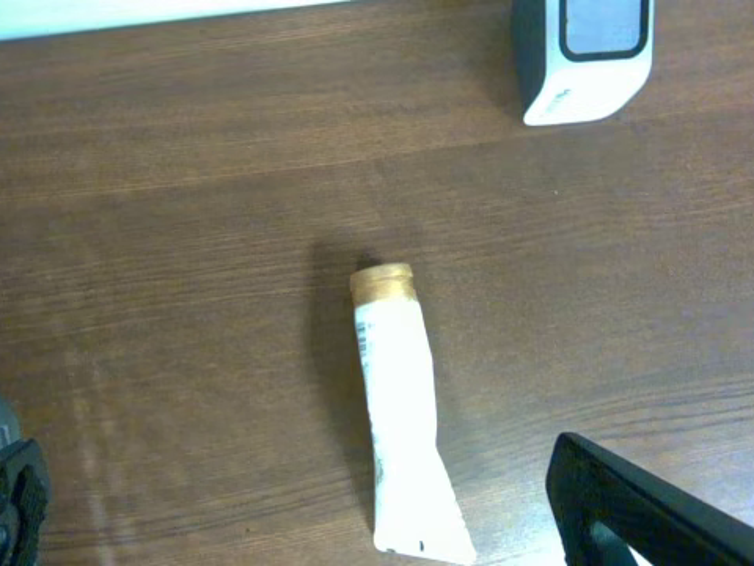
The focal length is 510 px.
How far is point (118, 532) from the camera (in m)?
0.380
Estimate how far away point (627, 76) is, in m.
0.401
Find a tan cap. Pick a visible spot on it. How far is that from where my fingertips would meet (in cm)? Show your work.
Where the fingertips would meet: at (297, 465), depth: about 9.5 cm
Tan cap: at (379, 283), depth: about 38.2 cm
Ahead = object depth - fingertip depth = 38.2 - 9.5 = 28.7 cm
Right of the fingertips: about 5.8 cm
Down from the fingertips: about -3.4 cm
Distance = sqrt(ahead^2 + right^2 + down^2) = sqrt(28.7^2 + 5.8^2 + (-3.4)^2) = 29.5 cm
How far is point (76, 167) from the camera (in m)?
0.420
